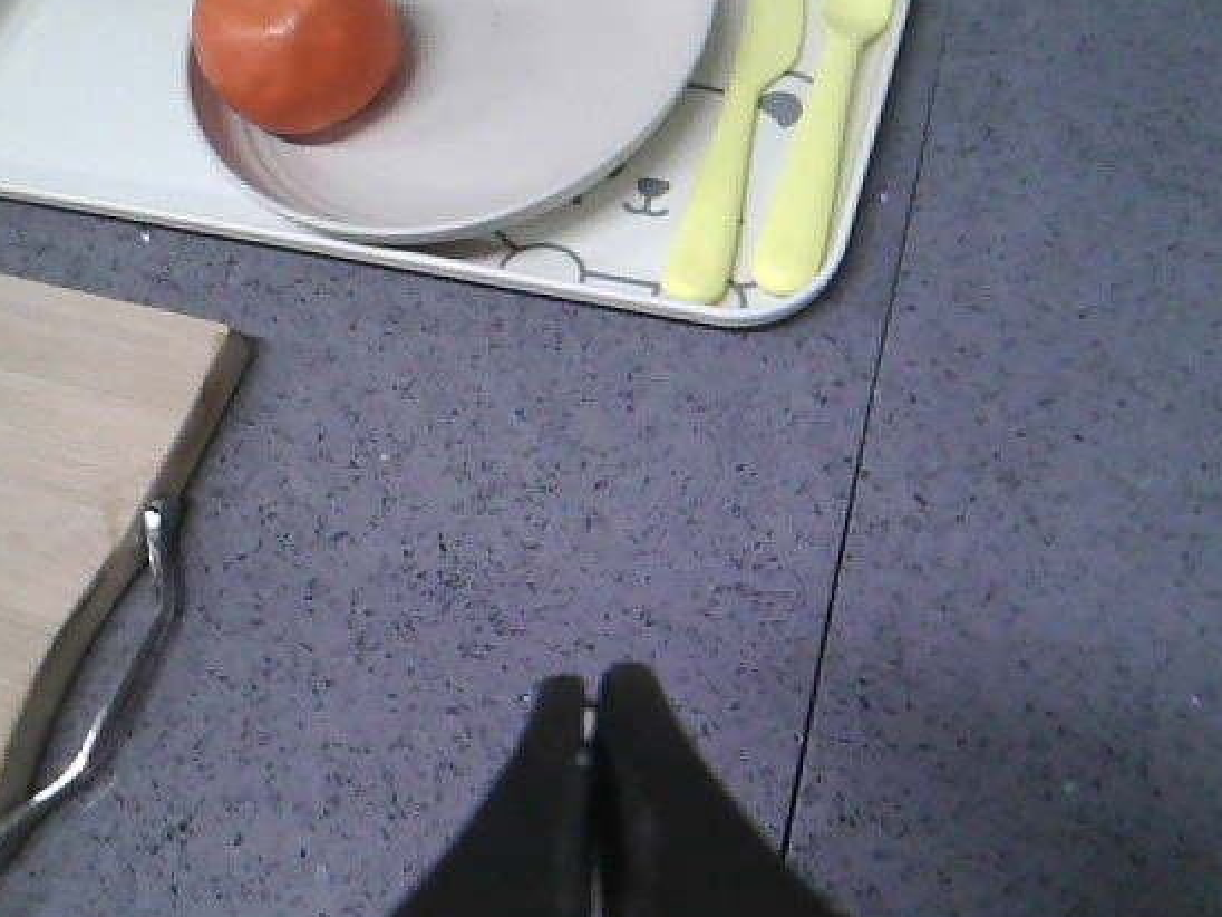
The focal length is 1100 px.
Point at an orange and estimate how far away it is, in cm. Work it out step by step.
Position in the image: (297, 34)
Endpoints: (192, 40), (400, 40)
Span in pixels = 400 - 192 = 208 px
Real span ≈ 7.2 cm
Depth = focal length · real span / span in pixels = 1100 · 7.2 / 208 = 38.1 cm
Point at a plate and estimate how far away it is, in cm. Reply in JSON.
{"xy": [549, 54], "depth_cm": 42.3}
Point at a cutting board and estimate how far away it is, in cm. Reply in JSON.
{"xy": [45, 407], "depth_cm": 37.3}
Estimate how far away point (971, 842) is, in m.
0.286
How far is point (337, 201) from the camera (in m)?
0.404
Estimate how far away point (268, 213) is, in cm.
40.8
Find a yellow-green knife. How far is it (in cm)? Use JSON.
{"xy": [772, 32], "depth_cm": 40.5}
